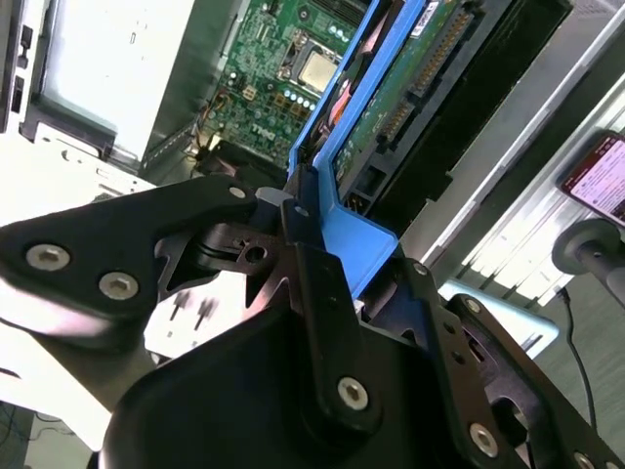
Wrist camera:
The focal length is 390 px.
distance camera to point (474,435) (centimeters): 7
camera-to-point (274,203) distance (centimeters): 12
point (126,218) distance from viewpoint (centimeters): 8
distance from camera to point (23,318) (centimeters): 6
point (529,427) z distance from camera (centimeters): 9
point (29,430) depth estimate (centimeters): 191
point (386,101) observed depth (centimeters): 13
